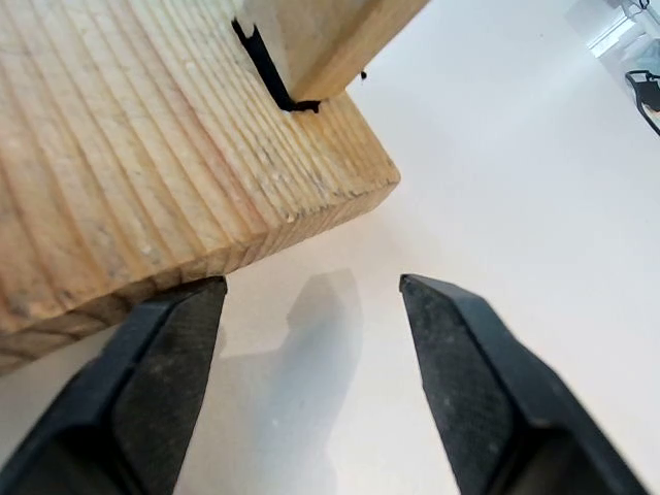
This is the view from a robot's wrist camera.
The distance between the lens and the point at <68, 23> is 0.087 meters.
Measured in 3D, the distance from the point at <63, 391> to the point at <138, 287> is 0.026 meters.
As far as I can tell, the point at <63, 391> is 0.054 meters from the camera.
The camera is separated from the point at <278, 396> by 0.098 meters.
The point at <151, 293> has a depth from the camera of 0.080 meters.
Looking through the camera, the point at <138, 287> is about 0.074 meters away.
